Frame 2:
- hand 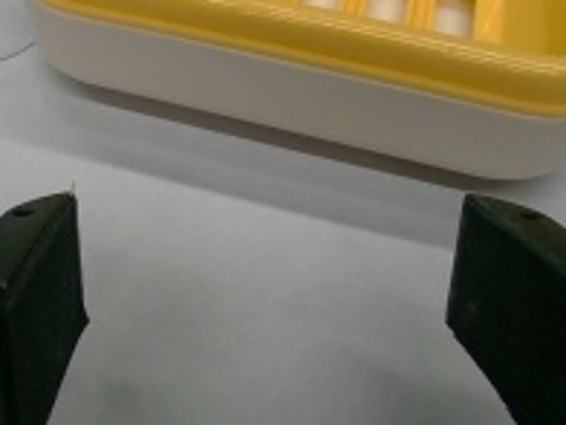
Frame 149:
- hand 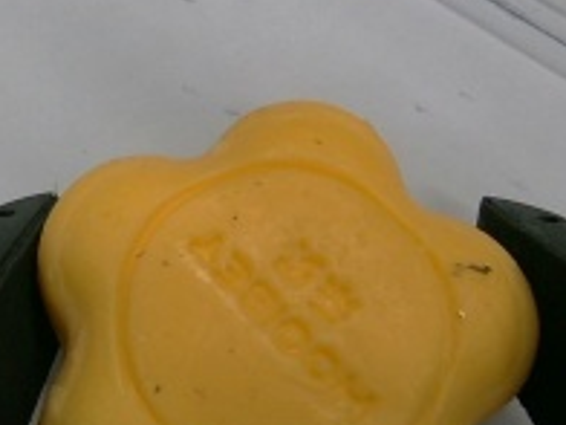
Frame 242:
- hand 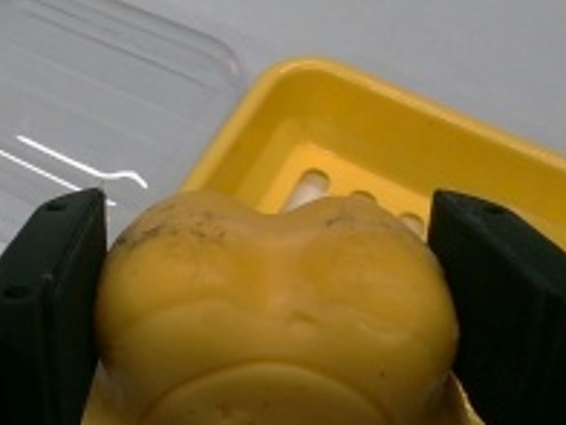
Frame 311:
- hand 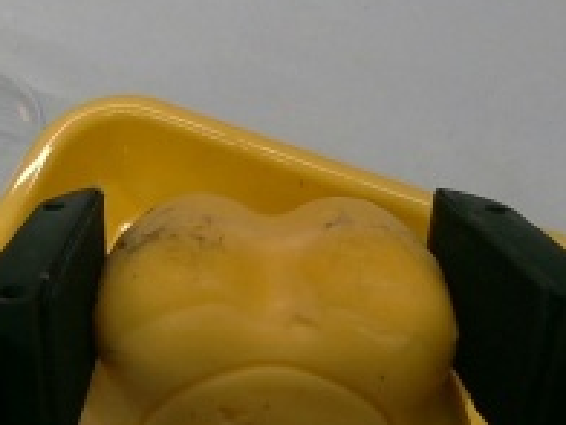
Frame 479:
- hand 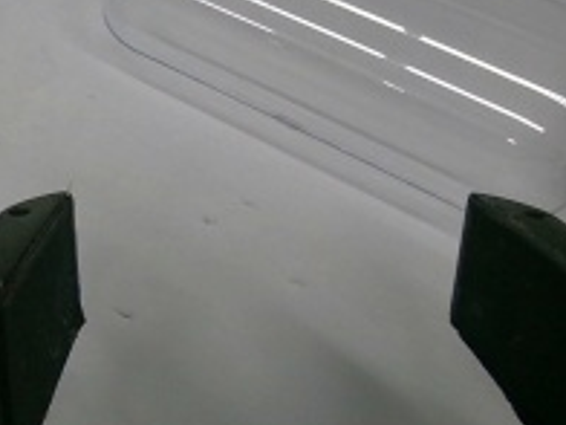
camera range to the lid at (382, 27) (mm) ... 177
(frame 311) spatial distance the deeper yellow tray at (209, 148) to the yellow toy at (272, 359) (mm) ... 65
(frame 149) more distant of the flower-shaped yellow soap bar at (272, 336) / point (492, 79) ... point (492, 79)
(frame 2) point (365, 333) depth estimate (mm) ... 123
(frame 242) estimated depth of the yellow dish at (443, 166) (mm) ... 213
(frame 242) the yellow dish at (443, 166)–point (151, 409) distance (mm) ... 157
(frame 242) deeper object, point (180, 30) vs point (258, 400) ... point (180, 30)
